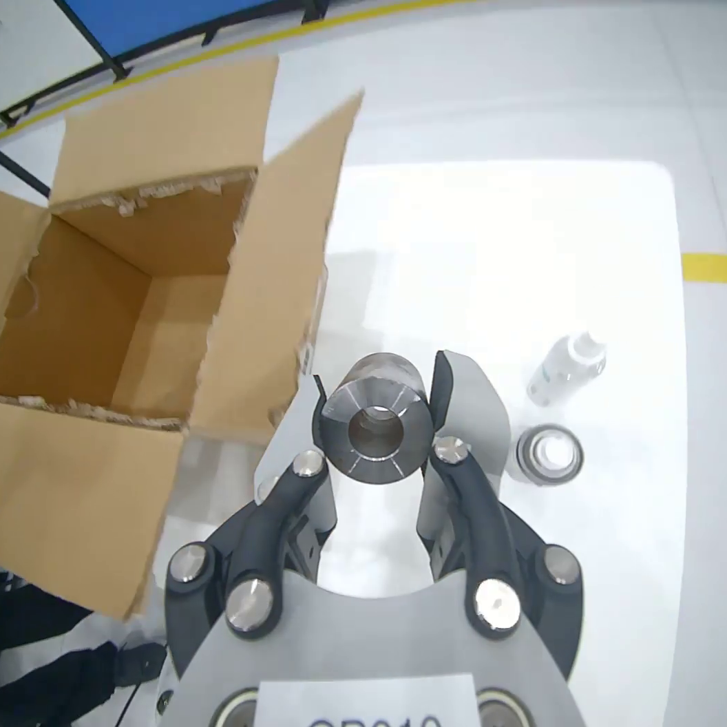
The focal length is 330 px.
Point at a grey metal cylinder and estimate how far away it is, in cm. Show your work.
Pixel: (378, 430)
Opposite edges: (320, 427), (429, 412)
Apparent span = √((429 − 320)² + (427 − 412)²) = 110 px
True span ≈ 3.3 cm
Depth = focal length × true span ÷ apparent span = 330 × 3.3 ÷ 110 = 9.9 cm
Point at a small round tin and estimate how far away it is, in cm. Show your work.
Pixel: (548, 455)
Opposite edges: (516, 454), (583, 454)
Apparent span = 583 − 516 = 67 px
True span ≈ 4.4 cm
Depth = focal length × true span ÷ apparent span = 330 × 4.4 ÷ 67 = 21.7 cm
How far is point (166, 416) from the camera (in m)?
0.410
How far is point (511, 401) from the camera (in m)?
0.332
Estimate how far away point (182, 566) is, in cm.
6.8
